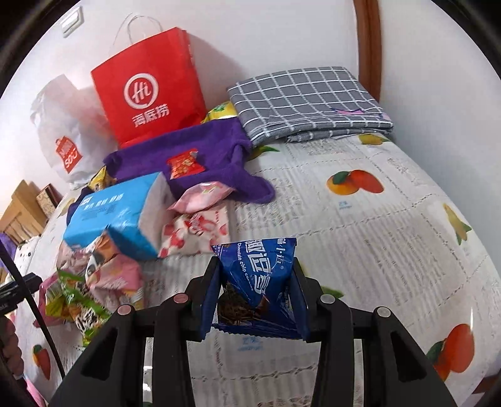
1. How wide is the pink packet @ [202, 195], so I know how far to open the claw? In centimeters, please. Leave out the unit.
2.8
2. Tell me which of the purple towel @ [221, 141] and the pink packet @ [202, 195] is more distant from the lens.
purple towel
